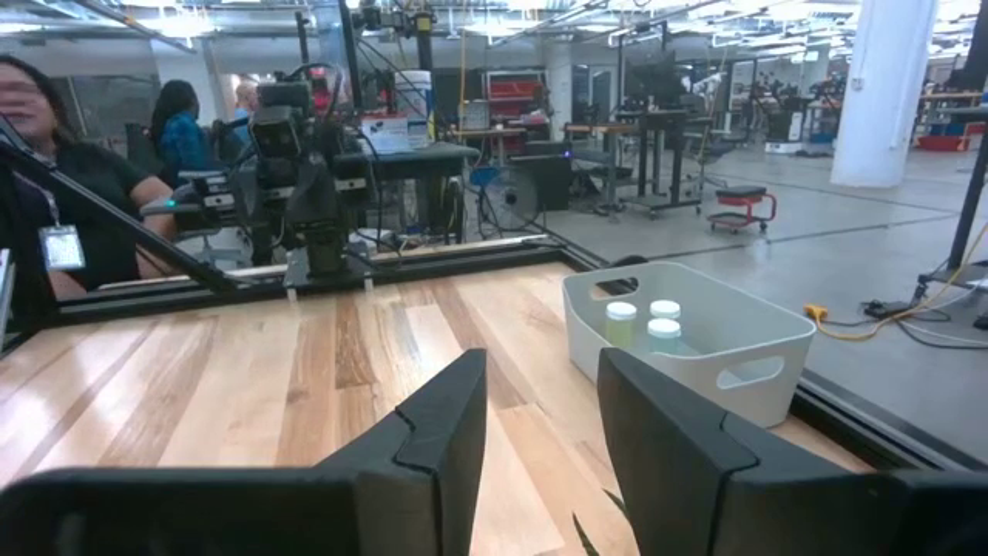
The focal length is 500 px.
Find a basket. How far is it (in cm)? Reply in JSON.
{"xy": [735, 318], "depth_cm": 45.9}
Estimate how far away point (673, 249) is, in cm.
337.7
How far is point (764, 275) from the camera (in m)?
3.06
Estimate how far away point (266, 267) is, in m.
0.77
